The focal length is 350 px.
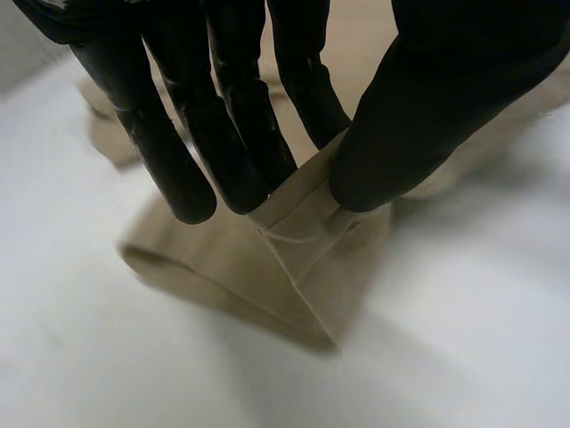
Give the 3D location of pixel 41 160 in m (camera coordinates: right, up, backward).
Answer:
(-0.310, 0.071, -0.439)

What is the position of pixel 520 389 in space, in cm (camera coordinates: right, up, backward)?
(13.8, -10.1, -20.3)

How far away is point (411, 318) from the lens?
0.781ft

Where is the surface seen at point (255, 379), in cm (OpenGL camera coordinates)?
(-2.1, -11.3, -24.3)

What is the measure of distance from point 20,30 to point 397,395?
2.650 ft

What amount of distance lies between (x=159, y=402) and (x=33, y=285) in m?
0.193

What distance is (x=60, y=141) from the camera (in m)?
0.456

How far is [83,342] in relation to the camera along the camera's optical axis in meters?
0.289

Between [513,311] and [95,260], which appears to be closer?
[513,311]

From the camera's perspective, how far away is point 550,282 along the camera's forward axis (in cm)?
23.0

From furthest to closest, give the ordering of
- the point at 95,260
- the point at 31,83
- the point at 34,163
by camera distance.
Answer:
1. the point at 31,83
2. the point at 34,163
3. the point at 95,260

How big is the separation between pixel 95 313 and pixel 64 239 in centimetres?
10.5

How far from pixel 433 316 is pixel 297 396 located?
10.5 cm

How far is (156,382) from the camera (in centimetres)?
25.5

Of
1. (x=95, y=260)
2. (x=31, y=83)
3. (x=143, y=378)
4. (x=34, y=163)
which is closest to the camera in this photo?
(x=143, y=378)

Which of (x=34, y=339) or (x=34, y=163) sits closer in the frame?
(x=34, y=339)

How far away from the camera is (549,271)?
0.234m

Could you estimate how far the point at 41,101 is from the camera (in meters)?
0.539

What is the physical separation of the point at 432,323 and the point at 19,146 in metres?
0.546

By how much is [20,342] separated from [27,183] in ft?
0.686

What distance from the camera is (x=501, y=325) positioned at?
223 millimetres

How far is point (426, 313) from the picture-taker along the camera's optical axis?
0.778 ft

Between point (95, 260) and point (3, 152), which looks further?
point (3, 152)
